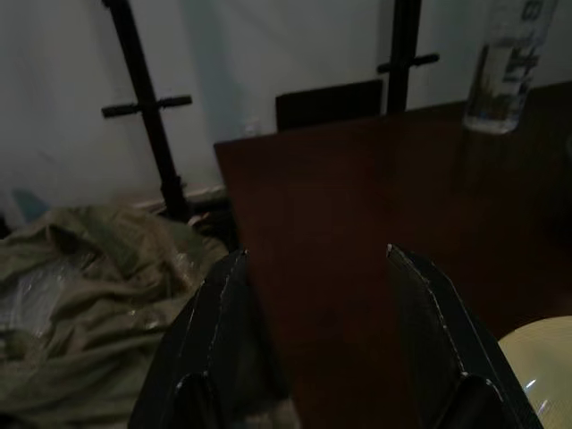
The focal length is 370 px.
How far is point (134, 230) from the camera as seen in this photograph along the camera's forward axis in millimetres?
799

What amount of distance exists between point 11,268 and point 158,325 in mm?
360

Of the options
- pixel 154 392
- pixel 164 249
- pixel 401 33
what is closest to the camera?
pixel 154 392

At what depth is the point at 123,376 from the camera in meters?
0.603

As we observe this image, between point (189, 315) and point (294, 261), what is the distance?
0.238 m

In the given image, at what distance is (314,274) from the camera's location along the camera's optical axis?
299 millimetres

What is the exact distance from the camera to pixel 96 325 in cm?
59.3

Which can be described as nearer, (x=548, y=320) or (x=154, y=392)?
(x=154, y=392)

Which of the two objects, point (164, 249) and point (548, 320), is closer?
point (548, 320)

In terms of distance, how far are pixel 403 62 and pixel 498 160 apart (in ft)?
2.886

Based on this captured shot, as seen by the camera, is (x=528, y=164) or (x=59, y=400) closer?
(x=528, y=164)

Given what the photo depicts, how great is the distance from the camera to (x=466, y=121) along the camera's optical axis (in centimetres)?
53.0

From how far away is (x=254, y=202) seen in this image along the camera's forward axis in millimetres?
397

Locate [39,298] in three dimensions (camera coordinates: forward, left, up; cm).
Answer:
(70.4, 48.5, -16.3)

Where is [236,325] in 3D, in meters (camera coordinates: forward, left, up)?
(0.088, 0.013, -0.027)

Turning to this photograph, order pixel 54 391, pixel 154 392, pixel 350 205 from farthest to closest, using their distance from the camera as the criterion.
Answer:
pixel 54 391 > pixel 350 205 > pixel 154 392

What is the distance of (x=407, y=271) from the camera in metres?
0.094

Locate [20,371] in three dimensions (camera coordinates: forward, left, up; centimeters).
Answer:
(55.0, 40.8, -23.8)

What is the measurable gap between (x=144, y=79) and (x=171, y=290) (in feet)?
2.089

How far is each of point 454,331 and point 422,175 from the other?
1.229 ft

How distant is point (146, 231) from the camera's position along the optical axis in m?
0.798

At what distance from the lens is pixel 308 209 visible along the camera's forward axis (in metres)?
0.380

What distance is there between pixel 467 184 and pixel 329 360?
0.883ft
